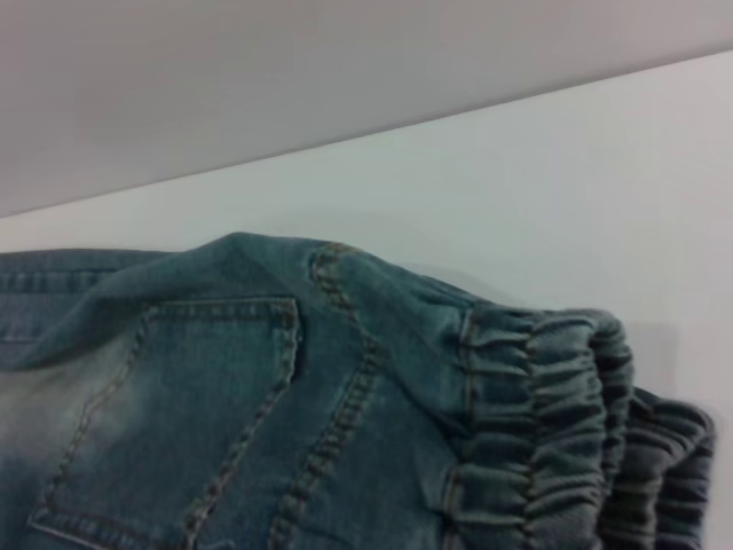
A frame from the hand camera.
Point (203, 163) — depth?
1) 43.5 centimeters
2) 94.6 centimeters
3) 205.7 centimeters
1

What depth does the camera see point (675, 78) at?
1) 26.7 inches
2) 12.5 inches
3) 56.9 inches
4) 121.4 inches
2

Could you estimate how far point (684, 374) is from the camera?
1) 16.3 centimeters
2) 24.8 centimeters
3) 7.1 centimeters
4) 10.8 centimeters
2

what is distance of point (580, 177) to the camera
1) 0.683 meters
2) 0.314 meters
2

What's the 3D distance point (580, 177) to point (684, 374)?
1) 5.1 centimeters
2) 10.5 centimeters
2

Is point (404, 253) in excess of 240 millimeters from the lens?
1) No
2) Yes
2

